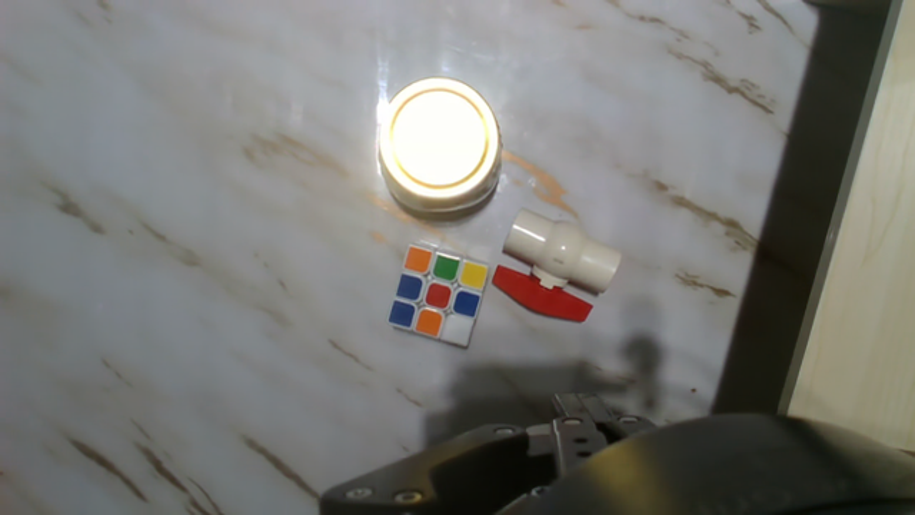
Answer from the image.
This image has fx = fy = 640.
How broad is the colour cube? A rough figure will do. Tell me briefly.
Width-wise, the colour cube comes in at 5 cm.

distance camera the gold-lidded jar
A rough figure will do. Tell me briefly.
From where the picture was taken, the gold-lidded jar is about 38 cm away.

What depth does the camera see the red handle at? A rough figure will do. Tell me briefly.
The red handle has a depth from the camera of 46 cm.

